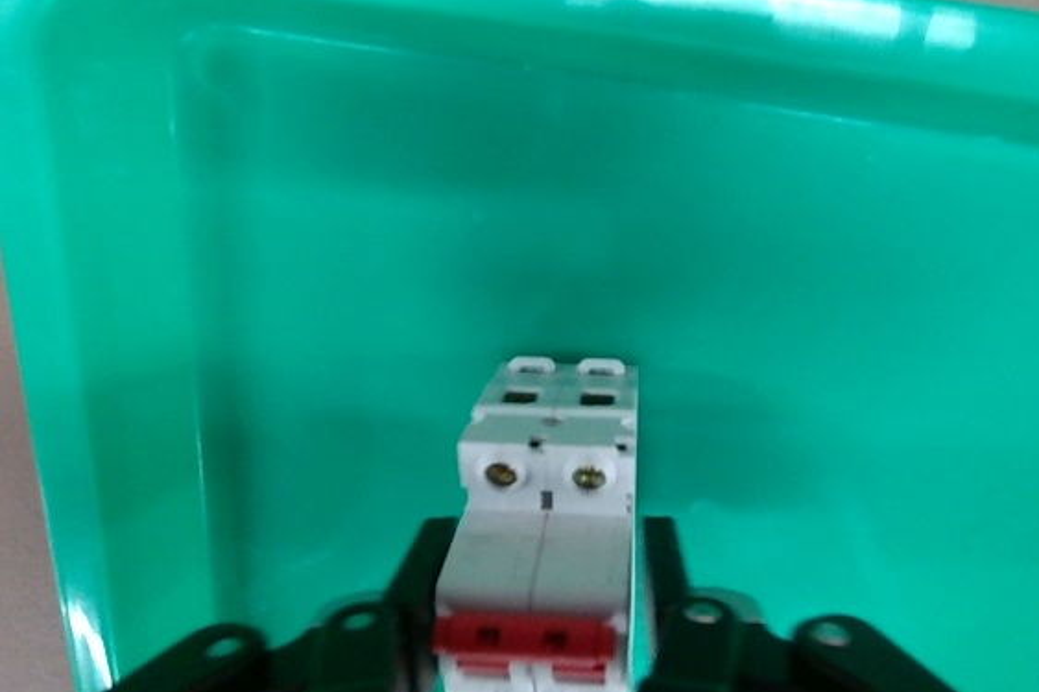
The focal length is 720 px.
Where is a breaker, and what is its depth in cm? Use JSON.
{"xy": [530, 643], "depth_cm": 12.6}
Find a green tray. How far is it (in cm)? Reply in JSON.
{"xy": [334, 163], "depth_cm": 16.8}
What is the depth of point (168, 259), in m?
0.176
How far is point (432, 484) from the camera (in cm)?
19.8
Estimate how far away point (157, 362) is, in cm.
18.1
